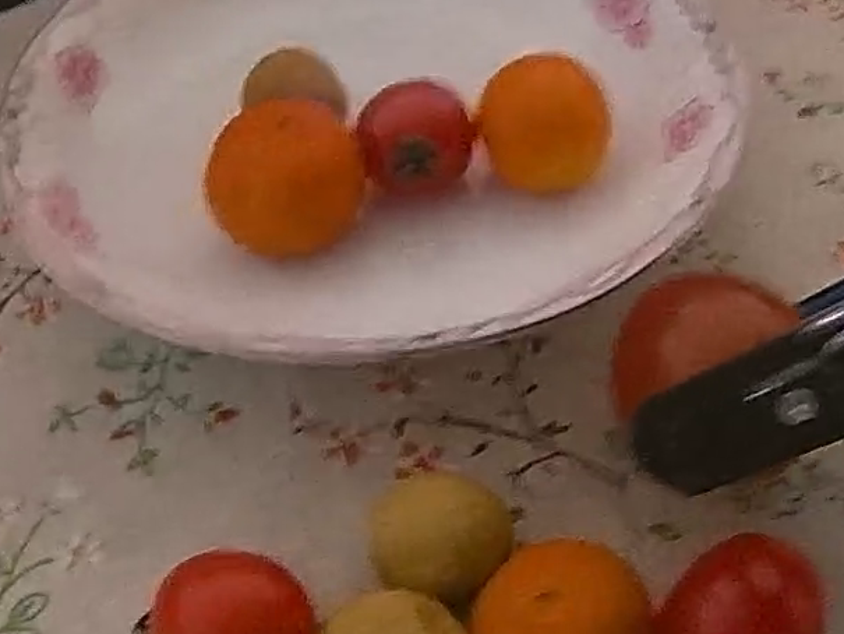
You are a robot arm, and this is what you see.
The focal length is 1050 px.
Prompt: Which is nearer to us in this shot, the large tomato @ (747, 615) or the red fruit @ (413, 130)?
Response: large tomato

Prompt: Before the grasp: does the red fruit @ (413, 130) fit within a 0.044 m grip aperture? (Y/N)
Response: Y

Prompt: Length of the straight line joining the red fruit @ (413, 130) and the large tomato @ (747, 615)? Answer in meters. Round it. Leave out the unit.
Response: 0.13

